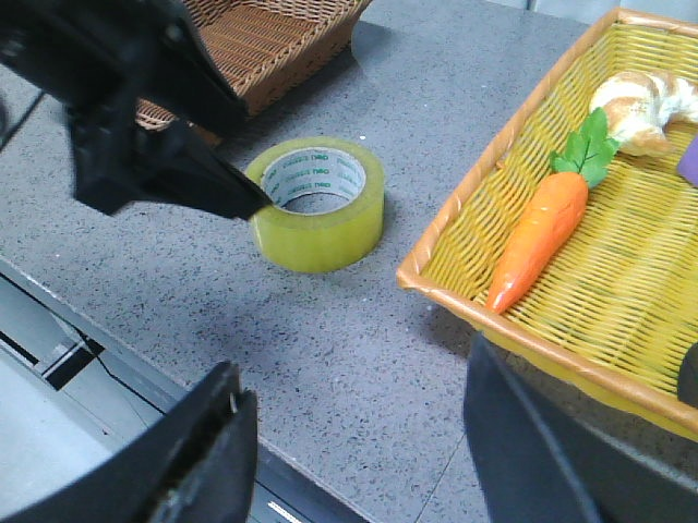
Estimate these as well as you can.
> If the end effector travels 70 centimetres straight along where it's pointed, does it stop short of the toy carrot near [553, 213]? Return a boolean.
False
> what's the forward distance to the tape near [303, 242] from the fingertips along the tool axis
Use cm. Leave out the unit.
26.7
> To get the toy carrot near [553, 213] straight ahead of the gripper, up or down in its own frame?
down
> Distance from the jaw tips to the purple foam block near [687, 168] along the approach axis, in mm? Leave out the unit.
339
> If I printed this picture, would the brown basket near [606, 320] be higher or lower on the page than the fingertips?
Higher
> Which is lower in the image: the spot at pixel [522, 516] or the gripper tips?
The spot at pixel [522, 516]
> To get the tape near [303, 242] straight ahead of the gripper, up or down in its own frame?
down
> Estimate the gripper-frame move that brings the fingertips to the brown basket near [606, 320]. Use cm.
right 17.1, down 10.2, forward 22.7
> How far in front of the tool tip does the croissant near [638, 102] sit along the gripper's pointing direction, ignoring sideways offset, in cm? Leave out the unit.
36.0
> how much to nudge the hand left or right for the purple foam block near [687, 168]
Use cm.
right 27.2
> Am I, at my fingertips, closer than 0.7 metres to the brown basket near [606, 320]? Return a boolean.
True
